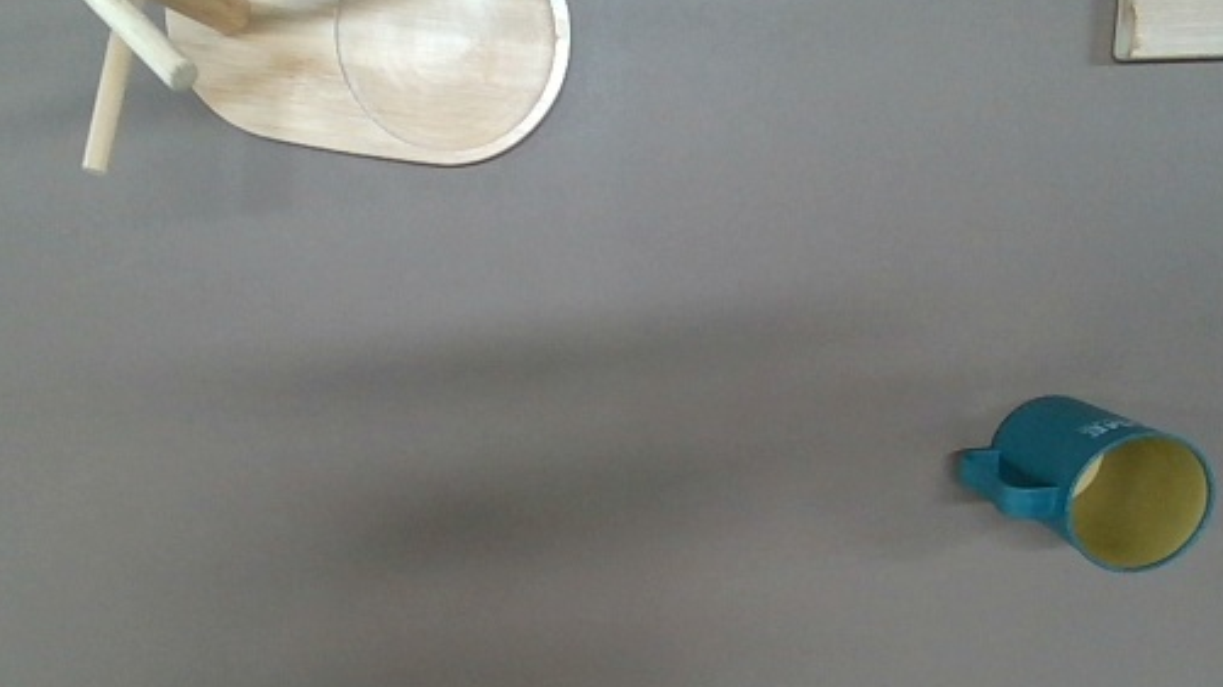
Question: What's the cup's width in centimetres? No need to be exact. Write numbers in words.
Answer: seven centimetres

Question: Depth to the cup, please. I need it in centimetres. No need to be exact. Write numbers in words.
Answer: fifty-six centimetres

